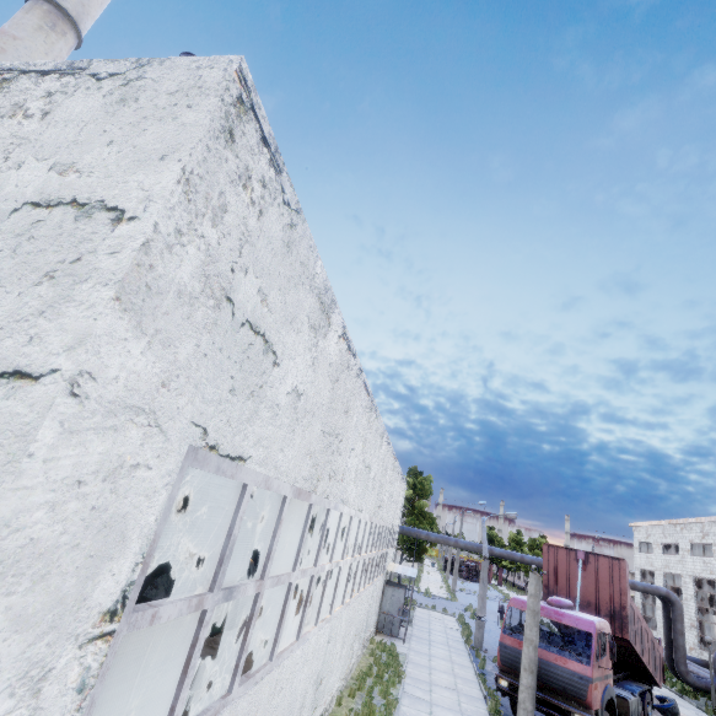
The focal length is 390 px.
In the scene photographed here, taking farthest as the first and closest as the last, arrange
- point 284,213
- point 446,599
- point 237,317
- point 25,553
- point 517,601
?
point 446,599
point 517,601
point 284,213
point 237,317
point 25,553

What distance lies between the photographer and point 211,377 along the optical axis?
3270mm

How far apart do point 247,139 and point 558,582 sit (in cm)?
1932

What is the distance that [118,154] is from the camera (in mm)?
2802

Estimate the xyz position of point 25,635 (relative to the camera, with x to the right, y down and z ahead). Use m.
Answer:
(-1.70, 1.42, 2.03)

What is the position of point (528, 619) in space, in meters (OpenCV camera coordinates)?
(5.43, 8.32, 12.29)

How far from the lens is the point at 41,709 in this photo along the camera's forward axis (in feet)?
7.12

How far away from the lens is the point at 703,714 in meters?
19.2

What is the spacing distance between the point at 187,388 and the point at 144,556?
121 centimetres

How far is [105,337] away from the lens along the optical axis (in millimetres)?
2239

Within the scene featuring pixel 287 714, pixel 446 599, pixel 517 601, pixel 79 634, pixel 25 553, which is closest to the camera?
pixel 25 553

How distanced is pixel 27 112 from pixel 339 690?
569 inches

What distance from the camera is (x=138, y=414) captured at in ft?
8.38

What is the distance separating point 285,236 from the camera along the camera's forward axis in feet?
13.8

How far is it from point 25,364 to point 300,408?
11.1 ft

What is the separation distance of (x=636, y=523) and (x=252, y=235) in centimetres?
5196

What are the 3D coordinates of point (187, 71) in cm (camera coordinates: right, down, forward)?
(-133, -222, 311)

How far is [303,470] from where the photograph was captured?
5811mm

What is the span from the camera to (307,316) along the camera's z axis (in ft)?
16.7

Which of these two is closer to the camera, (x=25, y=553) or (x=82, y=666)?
(x=25, y=553)

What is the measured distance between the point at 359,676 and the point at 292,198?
15.6 m

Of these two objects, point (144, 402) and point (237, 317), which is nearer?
point (144, 402)

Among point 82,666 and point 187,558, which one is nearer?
point 82,666
